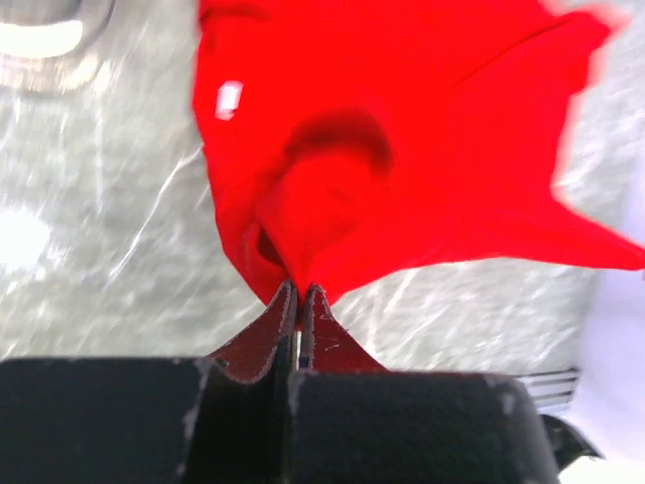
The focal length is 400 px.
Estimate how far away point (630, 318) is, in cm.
69.9
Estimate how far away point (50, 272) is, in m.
0.288
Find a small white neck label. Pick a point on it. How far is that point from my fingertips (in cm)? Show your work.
Where the fingertips would meet: pixel (305, 291), depth ≈ 14.9 cm
Small white neck label: pixel (229, 93), depth ≈ 29.9 cm
Forward = object depth − fingertip depth = 29.9 − 14.9 = 15.0 cm
Right of the fingertips ≈ -6.4 cm
Down from the fingertips ≈ -13.3 cm
Distance = √(forward² + right² + down²) = √(15.0² + (-6.4)² + (-13.3)²) = 21.0 cm
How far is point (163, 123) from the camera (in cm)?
30.1
